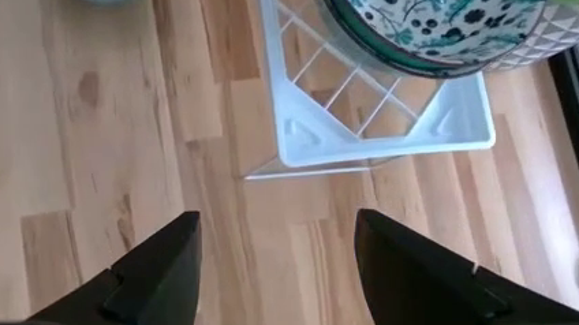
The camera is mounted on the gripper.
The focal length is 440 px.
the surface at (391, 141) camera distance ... 27.7 centimetres
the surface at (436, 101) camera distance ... 29.2 centimetres
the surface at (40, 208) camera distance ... 34.5 centimetres
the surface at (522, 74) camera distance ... 49.8 centimetres
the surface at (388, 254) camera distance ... 8.9 centimetres
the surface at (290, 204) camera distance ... 40.5 centimetres
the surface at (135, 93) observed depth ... 38.0 centimetres
